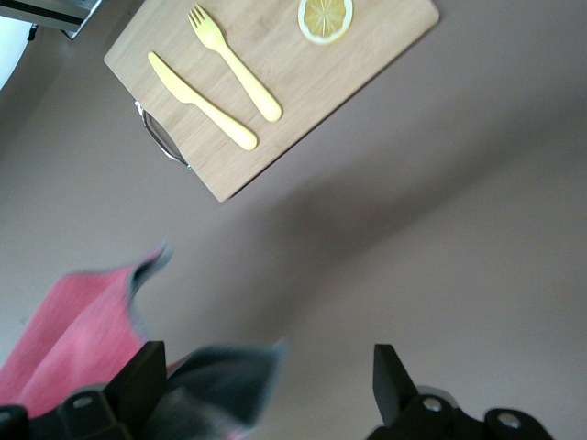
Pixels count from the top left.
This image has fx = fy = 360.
farther from camera: the point at [432, 66] than the point at [415, 362]?
A) No B) Yes
A
How do the point at [481, 359] and the point at [207, 35] compare, which is closer to the camera?
A) the point at [207, 35] B) the point at [481, 359]
A
Find which of the point at [533, 339] and the point at [393, 32] lies farther from the camera.
A) the point at [393, 32] B) the point at [533, 339]
B
What is the depth value of the point at [38, 110]?
A) 95.6 cm B) 51.1 cm
B
